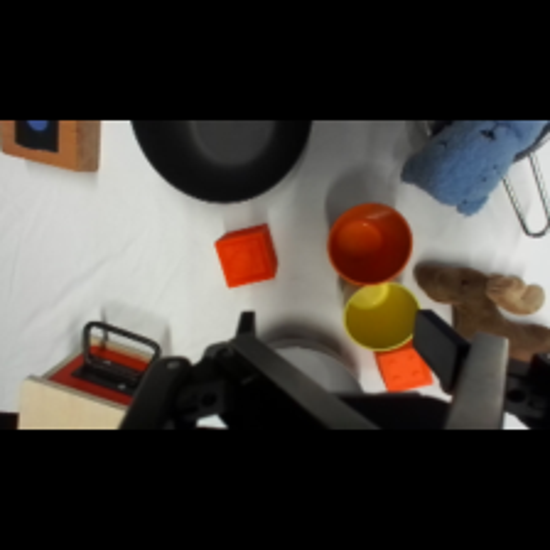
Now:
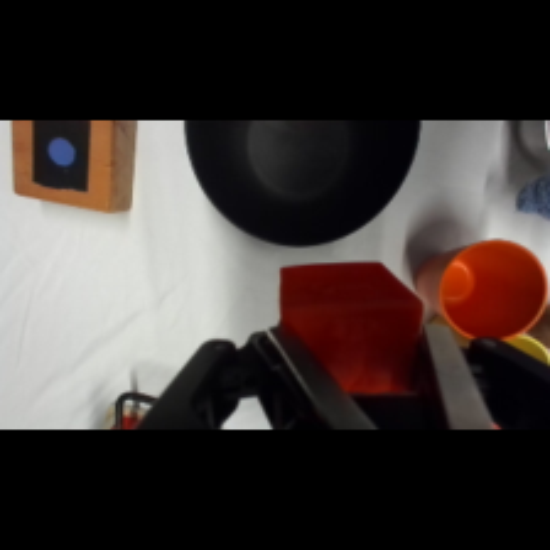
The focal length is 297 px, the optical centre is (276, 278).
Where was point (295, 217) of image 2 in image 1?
[228, 181]
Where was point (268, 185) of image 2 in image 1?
[209, 154]
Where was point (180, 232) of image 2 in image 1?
[138, 191]
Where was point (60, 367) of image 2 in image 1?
[43, 301]
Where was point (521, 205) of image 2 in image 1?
[404, 175]
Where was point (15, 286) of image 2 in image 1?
[7, 231]
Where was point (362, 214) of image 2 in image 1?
[273, 180]
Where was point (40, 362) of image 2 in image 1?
[28, 296]
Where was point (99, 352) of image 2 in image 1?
[75, 291]
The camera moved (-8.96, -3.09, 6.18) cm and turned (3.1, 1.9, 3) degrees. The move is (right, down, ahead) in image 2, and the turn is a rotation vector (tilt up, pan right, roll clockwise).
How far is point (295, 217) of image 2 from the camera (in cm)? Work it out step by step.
Match in image 1: (228, 181)
Lens distortion: small
Corrected for the turn = (228, 181) rotated by (-3.1, -1.9, -3) degrees = (214, 201)
Shift in x = 214 - 295 = -81 px
Pixels from centre = 214 - 276 = -62 px
Depth = (focal length × move right - pixels from centre × move ahead) / shift = (297 × (-8.96) - (-62) × 6.18) / (-81) = (-2661.12 - (-383.16)) / (-81) = -2277.96 / (-81) = 28.1 cm
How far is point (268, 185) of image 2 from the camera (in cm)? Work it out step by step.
Match in image 1: (209, 154)
Lens distortion: small
Corrected for the turn = (209, 154) rotated by (-3.1, -1.9, -3) degrees = (194, 175)
Shift in x = 194 - 268 = -74 px
Pixels from centre = 194 - 276 = -82 px
Depth = (focal length × move right - pixels from centre × move ahead) / shift = (297 × (-8.96) - (-82) × 6.18) / (-74) = (-2661.12 - (-506.76)) / (-74) = -2154.36 / (-74) = 29.1 cm
